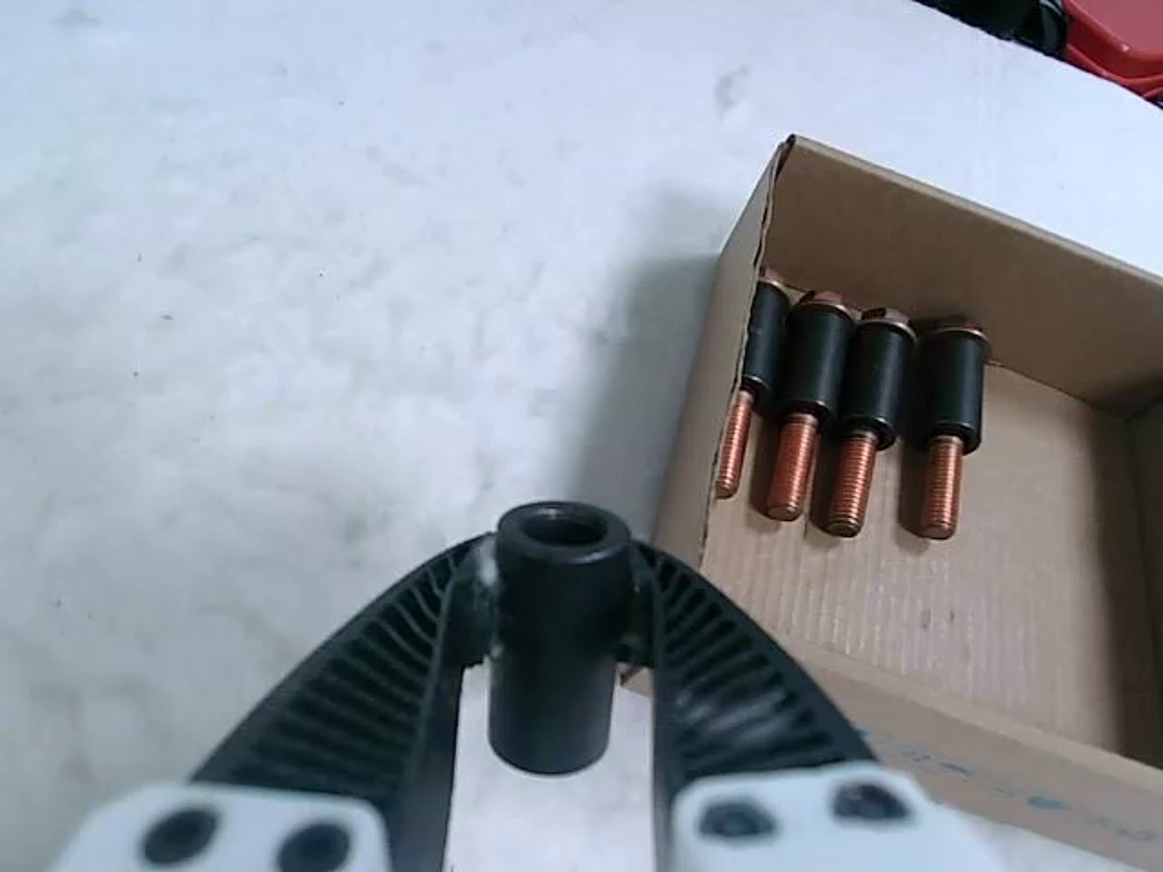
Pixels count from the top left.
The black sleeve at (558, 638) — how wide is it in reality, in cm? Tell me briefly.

The width of the black sleeve at (558, 638) is 2.1 cm.

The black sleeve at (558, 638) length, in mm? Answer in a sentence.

The estimate for the length of the black sleeve at (558, 638) is 44 mm.

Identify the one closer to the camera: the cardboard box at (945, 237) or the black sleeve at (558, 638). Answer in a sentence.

Looking at the cardboard box at (945, 237) and the black sleeve at (558, 638), what sits nearer the lens is the black sleeve.

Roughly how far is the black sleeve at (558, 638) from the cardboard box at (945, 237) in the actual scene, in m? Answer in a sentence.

As the crow flies, the black sleeve at (558, 638) to the cardboard box at (945, 237) is 0.176 m.

